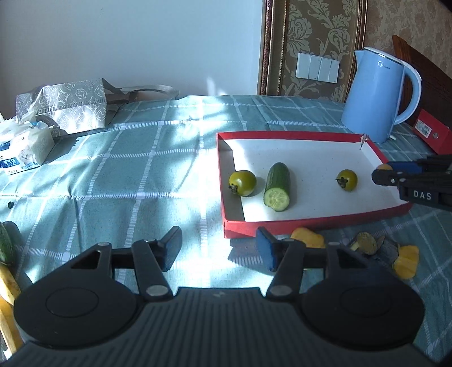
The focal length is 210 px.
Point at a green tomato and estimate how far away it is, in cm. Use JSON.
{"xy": [242, 181], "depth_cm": 26.4}
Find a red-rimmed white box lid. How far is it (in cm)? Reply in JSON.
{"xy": [314, 158], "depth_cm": 34.6}
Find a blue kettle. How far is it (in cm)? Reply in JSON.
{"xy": [371, 108], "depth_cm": 39.5}
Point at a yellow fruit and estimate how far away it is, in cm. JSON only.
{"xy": [313, 240], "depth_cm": 20.4}
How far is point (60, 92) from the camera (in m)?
0.353
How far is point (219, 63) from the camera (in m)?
0.622
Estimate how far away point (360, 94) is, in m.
0.405
